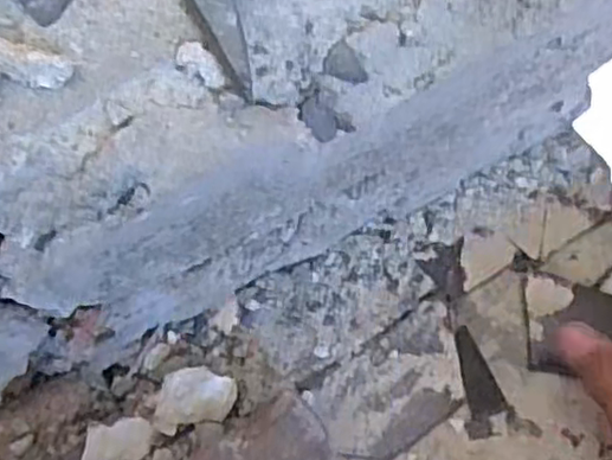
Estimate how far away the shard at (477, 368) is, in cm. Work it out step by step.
Edges: (458, 327), (494, 415)
True span: about 4.7 cm
Apparent span = sqrt((494 - 458)^2 + (415 - 327)^2) = 95 px
Focal length: about 770 px
Distance = focal length * true span / apparent span = 770 * 4.7 / 95 = 38.1 cm
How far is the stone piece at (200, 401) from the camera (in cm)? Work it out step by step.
Edges: (156, 398), (237, 398)
True span: about 3.7 cm
Apparent span = 237 - 156 = 81 px
Distance = focal length * true span / apparent span = 770 * 3.7 / 81 = 35.2 cm
